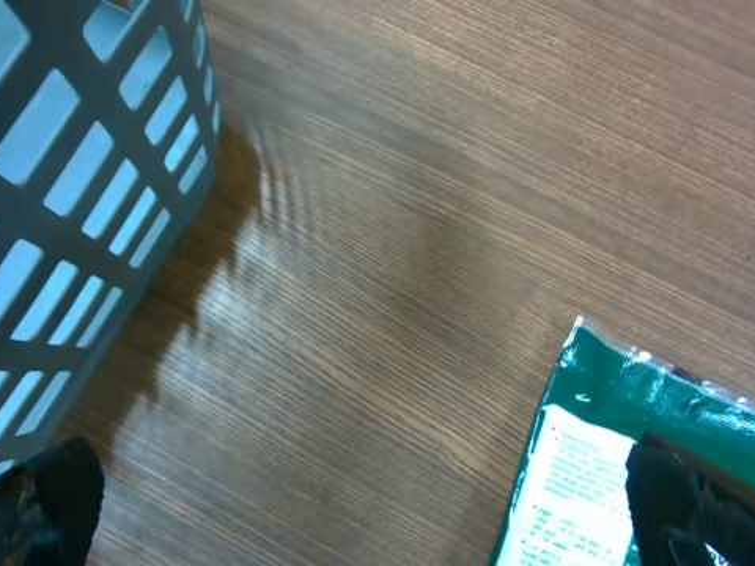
Q1. Quick check: fingertips to the green packet, along the approach axis, how far?
A1. 12.7 cm

Q2. How far sideways must you move the gripper to be aligned with the green packet?
A2. right 12.3 cm

